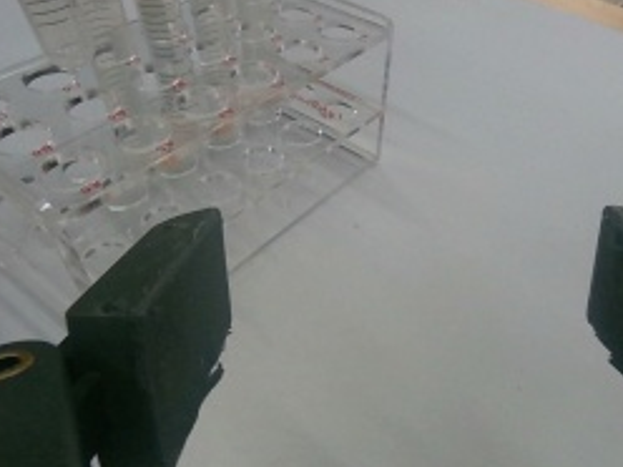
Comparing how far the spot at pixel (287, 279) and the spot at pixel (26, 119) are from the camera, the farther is the spot at pixel (287, 279).
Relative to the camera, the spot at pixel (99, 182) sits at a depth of 6.2 inches.
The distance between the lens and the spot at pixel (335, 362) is 7.7 inches.
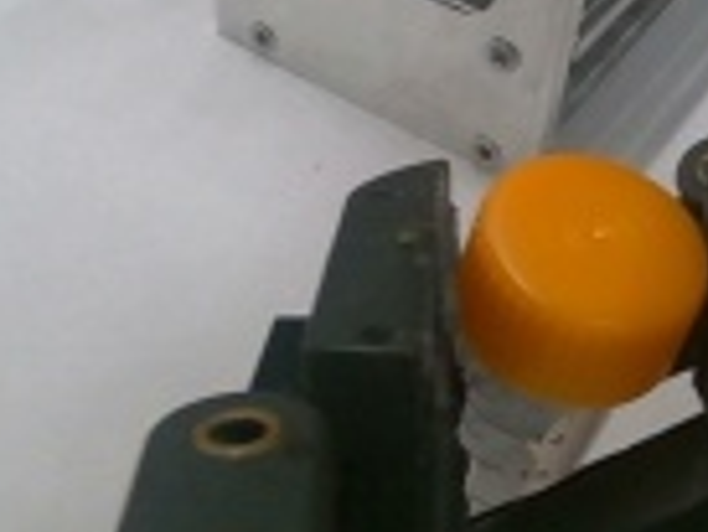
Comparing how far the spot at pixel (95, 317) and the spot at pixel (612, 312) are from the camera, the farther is the spot at pixel (95, 317).
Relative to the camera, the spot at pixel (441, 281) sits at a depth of 3.6 inches.
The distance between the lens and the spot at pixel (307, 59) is 11.8 inches.
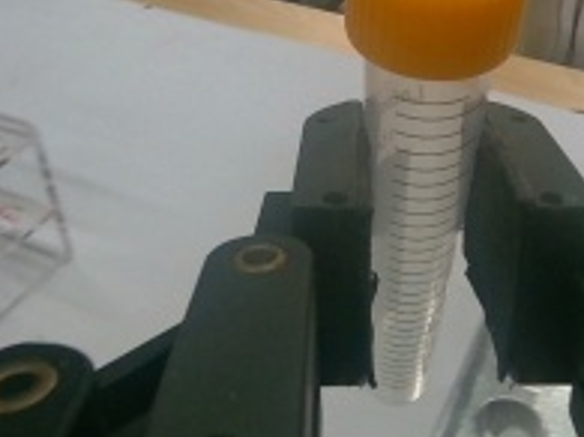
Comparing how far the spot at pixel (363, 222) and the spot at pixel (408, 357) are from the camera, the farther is the spot at pixel (408, 357).
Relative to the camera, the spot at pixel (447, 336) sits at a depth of 10.9 inches.
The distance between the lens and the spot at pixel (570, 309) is 3.0 inches.
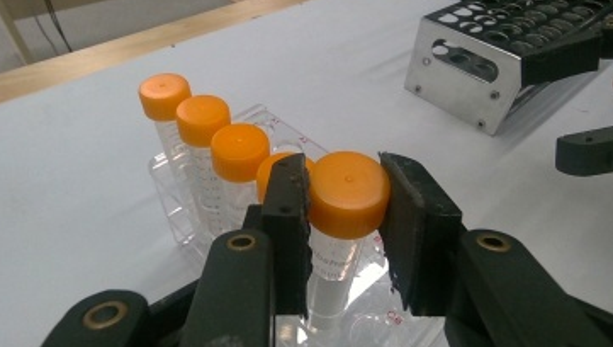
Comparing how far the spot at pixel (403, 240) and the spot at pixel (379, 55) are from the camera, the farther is the spot at pixel (379, 55).
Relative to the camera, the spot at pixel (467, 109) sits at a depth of 13.2 inches.
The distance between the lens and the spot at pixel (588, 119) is 13.8 inches.
